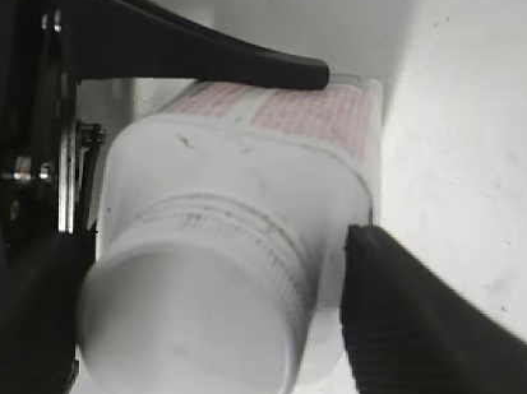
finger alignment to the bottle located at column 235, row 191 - 0.4 cm to the right, 2.1 cm up
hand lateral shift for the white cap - 0.3 cm to the left
